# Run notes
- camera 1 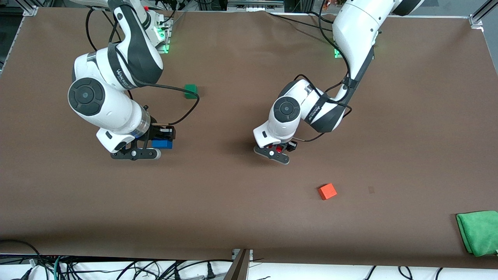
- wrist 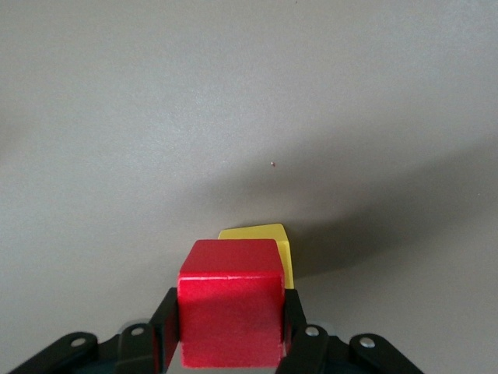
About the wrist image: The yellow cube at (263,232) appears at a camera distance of 22 cm.
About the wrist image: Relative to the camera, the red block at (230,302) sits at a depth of 14 cm.
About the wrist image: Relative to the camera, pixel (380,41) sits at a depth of 21 cm.
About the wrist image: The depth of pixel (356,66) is 21 cm.
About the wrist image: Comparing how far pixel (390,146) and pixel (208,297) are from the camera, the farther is pixel (390,146).
